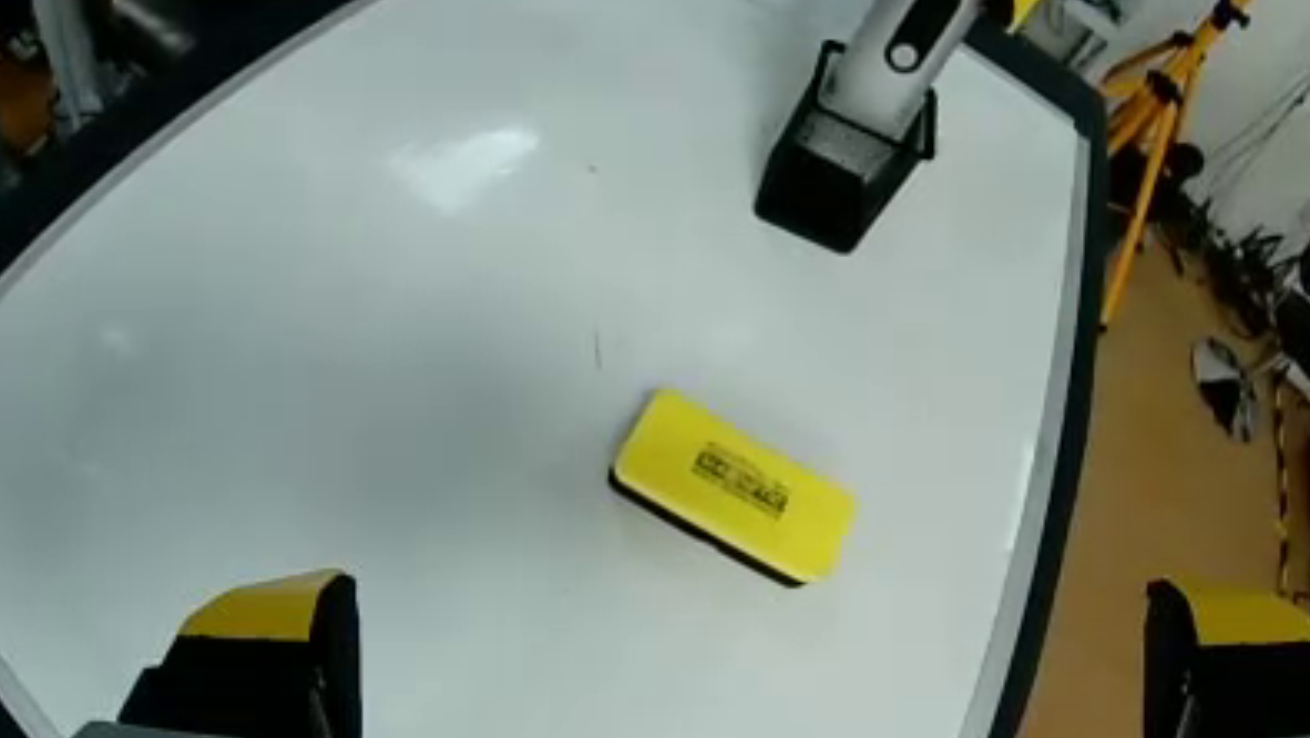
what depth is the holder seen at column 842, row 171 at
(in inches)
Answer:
Maybe 15.9 in.
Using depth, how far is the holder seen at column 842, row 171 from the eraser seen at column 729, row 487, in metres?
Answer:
0.195 m
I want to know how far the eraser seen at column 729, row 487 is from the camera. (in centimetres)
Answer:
It's roughly 30.6 cm from the lens.
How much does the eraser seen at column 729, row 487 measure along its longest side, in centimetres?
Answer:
close to 11.1 cm
